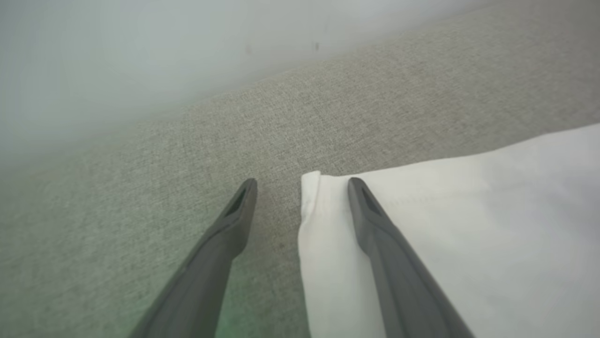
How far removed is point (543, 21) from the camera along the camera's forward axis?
0.551ft
